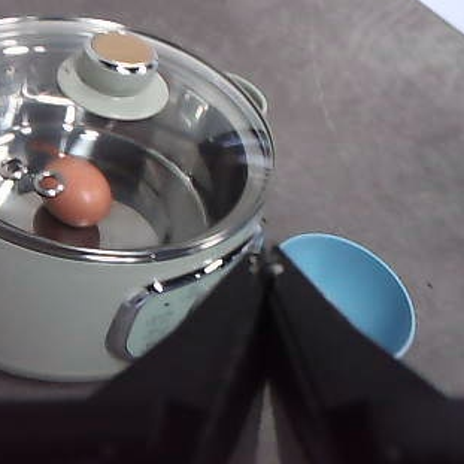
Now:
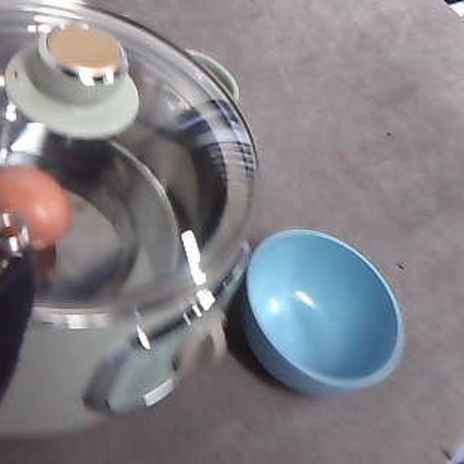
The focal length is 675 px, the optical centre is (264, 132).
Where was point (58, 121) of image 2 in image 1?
[99, 106]
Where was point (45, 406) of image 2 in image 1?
[75, 351]
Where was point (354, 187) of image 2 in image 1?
[388, 213]
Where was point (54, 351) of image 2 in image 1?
[80, 287]
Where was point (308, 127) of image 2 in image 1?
[346, 159]
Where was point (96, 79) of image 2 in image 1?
[130, 70]
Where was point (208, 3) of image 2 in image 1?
[259, 52]
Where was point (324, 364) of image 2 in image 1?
hidden
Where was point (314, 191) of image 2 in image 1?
[347, 214]
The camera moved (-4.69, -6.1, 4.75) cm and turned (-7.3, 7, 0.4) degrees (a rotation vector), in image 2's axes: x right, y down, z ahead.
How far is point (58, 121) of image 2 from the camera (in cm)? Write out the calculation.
Match in image 1: (99, 106)
Lens distortion: small
Without the rotation = (99, 106) rotated by (7.3, -7, -0.4) degrees = (5, 18)
Disparity in y = 18 - 121 = -103 px
Pixels from centre = 18 - 132 = -114 px
Depth = (focal length * move down - pixels from centre * move ahead) / disparity = (675 * (-6.1) - (-114) * 4.75) / (-103) = (-4117.5 - (-541.5)) / (-103) = -3576 / (-103) = 34.7 cm
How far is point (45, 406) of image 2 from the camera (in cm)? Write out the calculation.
Match in image 1: (75, 351)
Lens distortion: small
Without the rotation = (75, 351) rotated by (7.3, -7, -0.4) degrees = (-8, 268)
Disparity in y = 268 - 406 = -138 px
Pixels from centre = 268 - 132 = 136 px
Depth = (focal length * move down - pixels from centre * move ahead) / disparity = (675 * (-6.1) - 136 * 4.75) / (-138) = (-4117.5 - 646) / (-138) = -4763.5 / (-138) = 34.5 cm
